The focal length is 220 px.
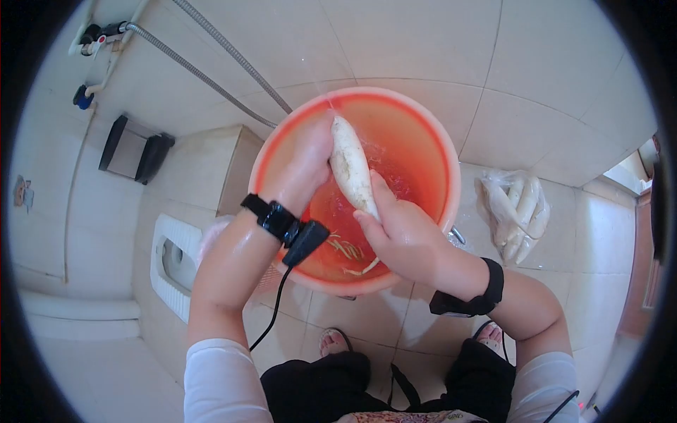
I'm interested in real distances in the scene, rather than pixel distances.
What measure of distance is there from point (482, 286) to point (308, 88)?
43.4cm

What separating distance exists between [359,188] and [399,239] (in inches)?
3.15

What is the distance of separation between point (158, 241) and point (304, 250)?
0.92 meters

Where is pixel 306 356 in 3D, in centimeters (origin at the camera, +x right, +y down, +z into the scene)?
(-10.8, 50.8, 63.3)

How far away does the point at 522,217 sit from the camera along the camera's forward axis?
0.42m

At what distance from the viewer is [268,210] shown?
9.83 inches

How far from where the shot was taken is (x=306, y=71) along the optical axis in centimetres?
36.0

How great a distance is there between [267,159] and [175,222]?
616 mm

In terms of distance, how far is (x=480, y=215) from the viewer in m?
0.55

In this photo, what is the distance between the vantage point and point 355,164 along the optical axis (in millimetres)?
266

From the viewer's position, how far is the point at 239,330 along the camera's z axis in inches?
8.67

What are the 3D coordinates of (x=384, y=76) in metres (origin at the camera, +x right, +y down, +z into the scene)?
(0.086, -0.250, 0.338)

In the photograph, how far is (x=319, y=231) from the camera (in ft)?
0.89

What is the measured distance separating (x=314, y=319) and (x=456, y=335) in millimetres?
448

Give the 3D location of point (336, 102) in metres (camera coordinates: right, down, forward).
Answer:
(-0.003, -0.203, 0.365)

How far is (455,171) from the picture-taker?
10.33 inches

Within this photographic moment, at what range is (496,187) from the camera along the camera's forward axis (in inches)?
17.88
